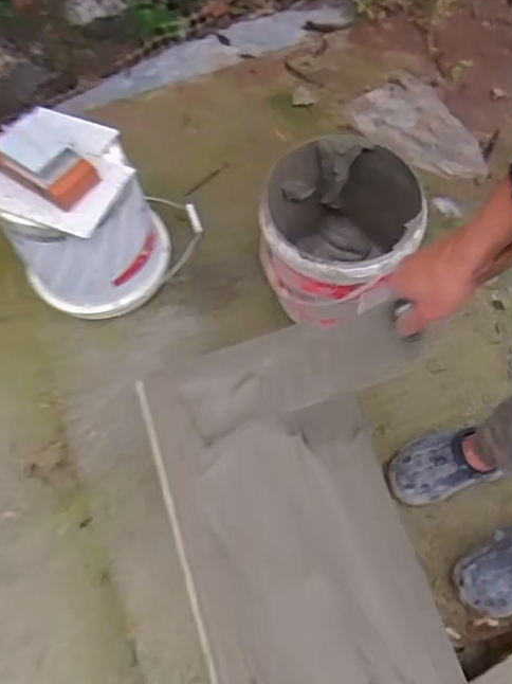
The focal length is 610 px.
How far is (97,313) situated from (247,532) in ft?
2.370

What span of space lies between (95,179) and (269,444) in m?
0.595

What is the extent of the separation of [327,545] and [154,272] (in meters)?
0.759

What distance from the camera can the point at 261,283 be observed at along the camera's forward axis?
4.831 ft

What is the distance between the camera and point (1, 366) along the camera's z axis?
159.6 cm

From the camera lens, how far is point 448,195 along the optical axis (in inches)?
59.11

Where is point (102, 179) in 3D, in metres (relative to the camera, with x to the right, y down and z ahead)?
(-0.284, -0.314, 1.162)

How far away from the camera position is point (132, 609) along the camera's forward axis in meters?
1.223

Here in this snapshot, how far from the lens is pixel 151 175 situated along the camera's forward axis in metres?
1.538

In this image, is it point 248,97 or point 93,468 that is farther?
point 248,97

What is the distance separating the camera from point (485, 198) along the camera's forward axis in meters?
1.472

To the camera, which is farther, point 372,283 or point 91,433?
point 91,433

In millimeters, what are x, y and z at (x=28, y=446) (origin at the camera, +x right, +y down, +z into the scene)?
(-528, 233, 1556)

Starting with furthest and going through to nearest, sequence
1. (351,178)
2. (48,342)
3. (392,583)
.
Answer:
(48,342) > (351,178) > (392,583)

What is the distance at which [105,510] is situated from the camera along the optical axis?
129.1cm

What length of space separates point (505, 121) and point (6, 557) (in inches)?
64.83

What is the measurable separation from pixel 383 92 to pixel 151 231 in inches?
32.08

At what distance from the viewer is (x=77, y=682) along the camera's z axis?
131.8cm

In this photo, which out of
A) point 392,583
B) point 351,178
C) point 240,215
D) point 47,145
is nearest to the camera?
point 392,583

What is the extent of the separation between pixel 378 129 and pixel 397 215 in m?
0.529

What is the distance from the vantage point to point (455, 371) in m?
1.350

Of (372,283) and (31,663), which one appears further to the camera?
(31,663)

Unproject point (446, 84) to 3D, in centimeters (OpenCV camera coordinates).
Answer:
(55.5, -75.2, 163.4)
